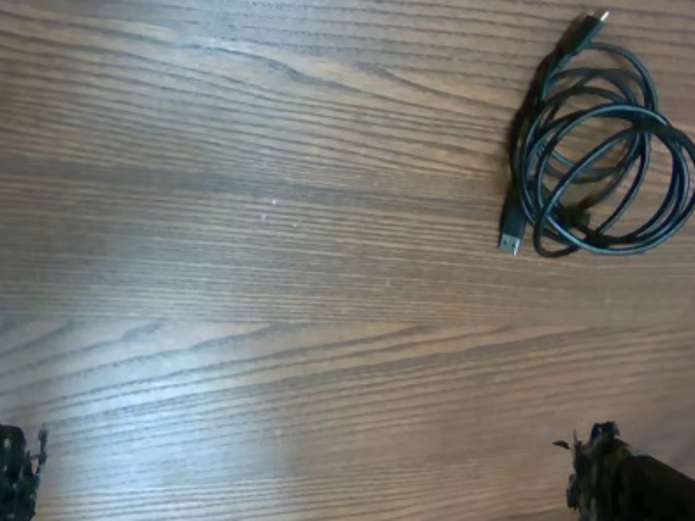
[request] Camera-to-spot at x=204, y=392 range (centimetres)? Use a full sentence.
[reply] The z-distance from the camera to the spot at x=204, y=392 is 36.0 cm.
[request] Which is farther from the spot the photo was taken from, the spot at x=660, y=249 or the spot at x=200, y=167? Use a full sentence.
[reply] Looking at the spot at x=660, y=249 and the spot at x=200, y=167, the one further back is the spot at x=660, y=249.
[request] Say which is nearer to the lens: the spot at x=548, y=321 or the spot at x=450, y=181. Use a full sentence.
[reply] Depth-wise, of the spot at x=548, y=321 and the spot at x=450, y=181, the nearer is the spot at x=450, y=181.
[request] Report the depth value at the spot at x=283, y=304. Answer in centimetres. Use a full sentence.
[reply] In this image, the depth of the spot at x=283, y=304 is roughly 35.9 cm.
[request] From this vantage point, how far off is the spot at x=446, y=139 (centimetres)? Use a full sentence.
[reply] By my estimate, the spot at x=446, y=139 is 36.2 cm from the camera.
